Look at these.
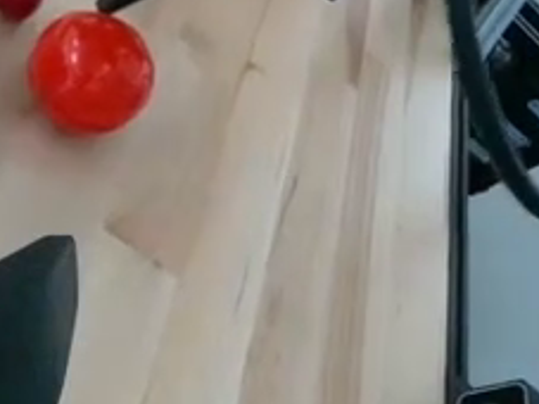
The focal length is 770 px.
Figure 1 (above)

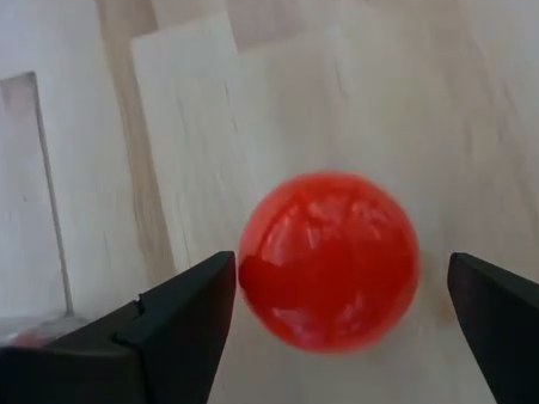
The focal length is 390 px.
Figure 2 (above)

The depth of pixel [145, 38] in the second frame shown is 162 mm.
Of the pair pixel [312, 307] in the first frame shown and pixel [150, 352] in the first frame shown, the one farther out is pixel [312, 307] in the first frame shown.
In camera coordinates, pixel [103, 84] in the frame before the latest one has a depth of 325 mm.
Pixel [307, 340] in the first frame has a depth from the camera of 397 mm.
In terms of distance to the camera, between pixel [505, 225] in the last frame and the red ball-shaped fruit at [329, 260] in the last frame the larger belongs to pixel [505, 225] in the last frame.
